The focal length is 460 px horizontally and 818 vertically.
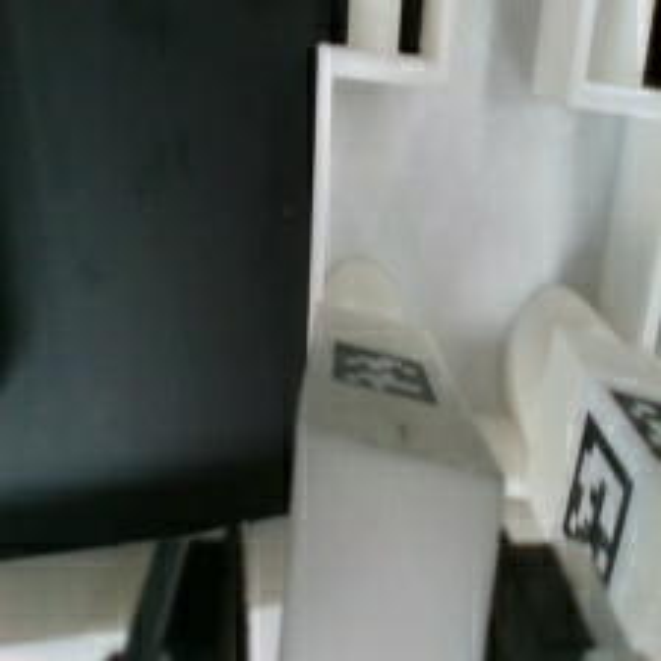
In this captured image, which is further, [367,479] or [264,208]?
[264,208]

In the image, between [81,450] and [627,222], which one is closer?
[627,222]

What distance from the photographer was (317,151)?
13.1cm

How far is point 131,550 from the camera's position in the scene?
0.18 meters

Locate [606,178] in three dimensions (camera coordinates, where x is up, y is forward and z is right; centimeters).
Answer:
(2.7, 15.4, 8.9)

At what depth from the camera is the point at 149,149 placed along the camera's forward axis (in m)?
0.15

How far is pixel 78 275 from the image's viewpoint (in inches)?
6.41

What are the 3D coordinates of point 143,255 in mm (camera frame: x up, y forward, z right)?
(14, 162, -66)

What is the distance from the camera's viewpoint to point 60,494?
17.9cm

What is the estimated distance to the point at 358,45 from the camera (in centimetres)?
13.0

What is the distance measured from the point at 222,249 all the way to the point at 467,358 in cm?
8.9

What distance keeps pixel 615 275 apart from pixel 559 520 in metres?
0.06

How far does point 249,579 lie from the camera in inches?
6.38

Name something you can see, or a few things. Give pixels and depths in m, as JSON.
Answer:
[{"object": "pale flat panel", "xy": [399, 178], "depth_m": 0.155}]

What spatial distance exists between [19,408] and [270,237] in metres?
0.10

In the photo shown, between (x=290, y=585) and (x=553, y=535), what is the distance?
0.09 metres

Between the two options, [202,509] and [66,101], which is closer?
[66,101]

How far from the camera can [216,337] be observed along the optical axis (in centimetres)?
16.7
